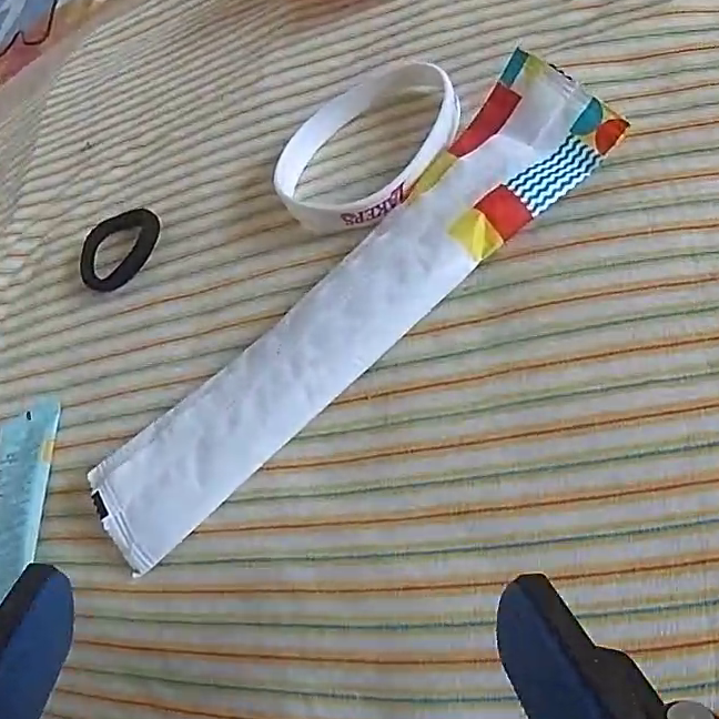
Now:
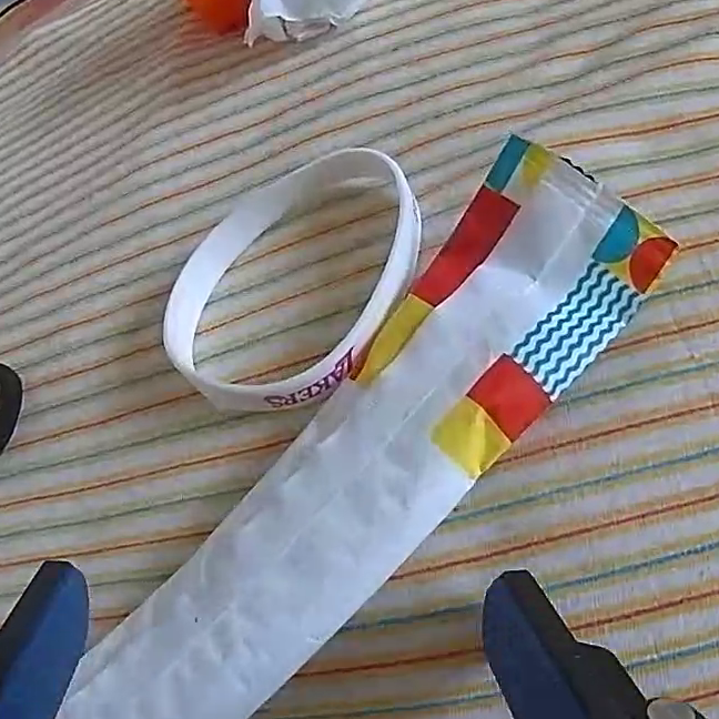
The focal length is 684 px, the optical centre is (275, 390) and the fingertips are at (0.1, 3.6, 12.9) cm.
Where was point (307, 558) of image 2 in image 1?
[359, 306]
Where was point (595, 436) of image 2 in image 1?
[564, 245]
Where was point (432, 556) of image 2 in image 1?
[446, 318]
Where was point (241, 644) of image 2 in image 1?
[308, 365]
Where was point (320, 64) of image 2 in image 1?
[401, 11]
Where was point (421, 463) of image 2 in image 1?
[440, 245]
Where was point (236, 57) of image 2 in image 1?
[340, 3]
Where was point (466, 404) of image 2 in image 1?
[473, 211]
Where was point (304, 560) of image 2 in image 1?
[357, 307]
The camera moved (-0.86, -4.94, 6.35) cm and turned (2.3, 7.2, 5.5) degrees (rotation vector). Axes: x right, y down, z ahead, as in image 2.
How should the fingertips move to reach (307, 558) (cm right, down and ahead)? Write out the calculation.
Same point in image 1: (359, 306)
Lens distortion: small
With the camera's turn undone = (359, 306) rotated by (-2.3, -7.2, -5.5) degrees = (266, 331)
Disparity in y = 331 − 558 = -227 px
Pixels from centre = 331 − 390 = -59 px
Depth = (focal length × move down − pixels from centre × move ahead) / disparity = (684 × (-4.94) − (-59) × 6.35) / (-227) = (-3378.96 − (-374.65)) / (-227) = -3004.31 / (-227) = 13.2 cm
Right of the camera = (x − centre x) × depth / focal length = (307 − 275) × 13.2 / 684 = 0.6 cm
Down from the camera = (y − centre y) × depth / focal length = (558 − 390) × 13.2 / 684 = 3.2 cm
From the fingertips = (right, down, depth) − fingertips = (0.6, 3.2, 13.2) − (0.1, 3.6, 12.9) = (0.5, -0.4, 0.3) cm
If I closed now, would that point be between the fingertips? yes
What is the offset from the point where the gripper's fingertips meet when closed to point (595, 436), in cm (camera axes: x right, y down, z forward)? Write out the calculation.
Same point in image 1: (564, 245)
Lens distortion: too large to triangulate
Depth by eye ≈ 12.5 cm
Right of the camera ≈ 6.3 cm
Down from the camera ≈ 0.9 cm
From the fingertips = (right, down, depth) − fingertips = (6.3, 0.9, 12.5) − (0.1, 3.6, 12.9) = (6.2, -2.7, -0.4) cm
If I closed now, would that point be between the fingertips? no
